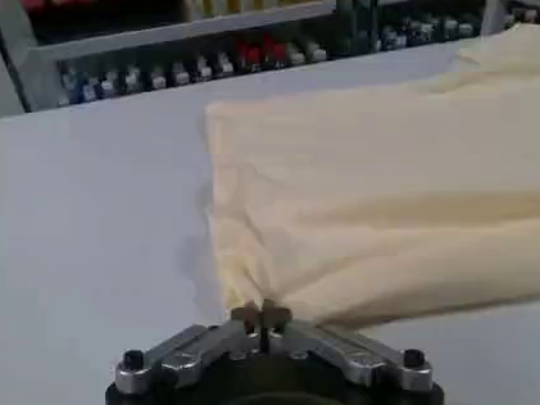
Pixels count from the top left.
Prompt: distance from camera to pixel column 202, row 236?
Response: ~29.6 centimeters

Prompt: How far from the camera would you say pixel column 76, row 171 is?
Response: ~38.6 centimeters

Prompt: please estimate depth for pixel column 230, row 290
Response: ~25.0 centimeters

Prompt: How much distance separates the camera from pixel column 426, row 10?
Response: ~151.4 centimeters

